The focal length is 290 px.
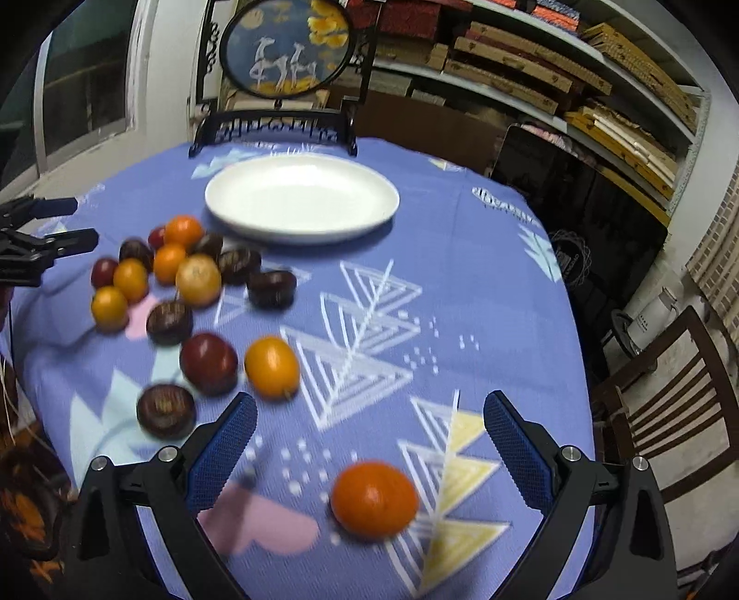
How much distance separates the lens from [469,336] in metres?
0.249

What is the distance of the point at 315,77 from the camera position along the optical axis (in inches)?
18.36

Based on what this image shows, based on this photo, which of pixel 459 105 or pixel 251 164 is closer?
pixel 251 164

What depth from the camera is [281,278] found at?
21.3 cm

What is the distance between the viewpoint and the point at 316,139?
593 millimetres

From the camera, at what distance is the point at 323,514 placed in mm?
127

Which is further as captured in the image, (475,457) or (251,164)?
(251,164)

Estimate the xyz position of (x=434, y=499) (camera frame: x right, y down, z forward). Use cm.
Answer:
(3.9, 11.3, 14.4)

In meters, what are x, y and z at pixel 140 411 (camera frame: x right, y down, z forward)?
(-0.139, 0.058, 0.121)

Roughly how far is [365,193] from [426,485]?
37.6 cm

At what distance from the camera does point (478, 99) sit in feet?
3.151

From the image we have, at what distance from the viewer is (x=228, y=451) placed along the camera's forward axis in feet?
0.276

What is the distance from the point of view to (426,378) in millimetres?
211

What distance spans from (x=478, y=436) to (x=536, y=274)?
0.870 ft

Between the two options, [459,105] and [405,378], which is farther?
[459,105]

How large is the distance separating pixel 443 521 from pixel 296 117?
2.429 ft

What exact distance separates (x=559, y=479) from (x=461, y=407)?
0.464 ft

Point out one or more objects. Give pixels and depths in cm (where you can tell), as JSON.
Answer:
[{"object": "lone round orange fruit", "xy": [374, 500], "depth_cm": 11.0}, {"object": "blue patterned tablecloth", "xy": [462, 286], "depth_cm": 29.8}, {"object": "black-framed round deer screen", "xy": [287, 46]}, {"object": "dark red plum-like fruit", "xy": [208, 363], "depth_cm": 14.9}, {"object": "round white plate", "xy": [370, 217]}, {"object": "yellow-orange oval fruit", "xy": [271, 367], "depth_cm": 16.2}]
